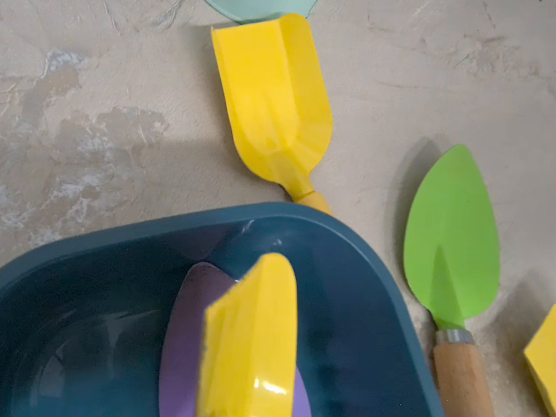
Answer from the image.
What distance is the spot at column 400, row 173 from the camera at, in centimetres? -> It's 26.8 cm away.
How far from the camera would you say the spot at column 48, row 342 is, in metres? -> Approximately 0.140 m.
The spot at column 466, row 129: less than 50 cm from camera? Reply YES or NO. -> YES
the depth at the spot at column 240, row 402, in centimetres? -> 8.9 cm, roughly.
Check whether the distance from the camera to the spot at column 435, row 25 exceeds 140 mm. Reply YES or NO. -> YES
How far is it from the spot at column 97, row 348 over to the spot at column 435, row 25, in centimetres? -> Estimated: 33.0 cm.
